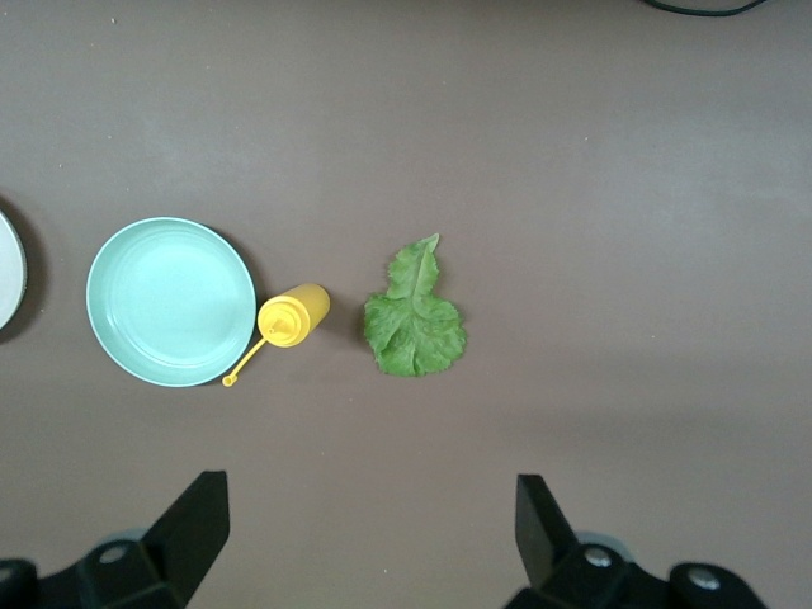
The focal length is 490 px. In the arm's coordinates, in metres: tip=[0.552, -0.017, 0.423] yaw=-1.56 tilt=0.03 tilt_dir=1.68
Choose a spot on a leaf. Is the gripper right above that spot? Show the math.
Leaf: at (415, 335)
Spot straight below the gripper: (406, 316)
Gap right in the picture: about 0.010 m
Gap up in the picture: about -0.023 m
Picture right, in the arm's axes = (cos(yaw), sin(yaw)) = (cos(-1.56), sin(-1.56)) = (0.011, -1.000)
Picture up, in the arm's axes = (-sin(yaw), cos(yaw)) = (1.000, 0.011)
Move = gap right * picture right + gap up * picture up = 0.010 * (0.011, -1.000) + (-0.023) * (1.000, 0.011) = (-0.023, -0.010) m
Goal = tip + move = (0.552, -0.017) + (-0.023, -0.010) = (0.529, -0.027) m
Length of the move = sqrt((-0.023)^2 + (-0.010)^2) = 0.025 m
Lined up (within 0.02 m)? 0.025 >= 0.02, so no
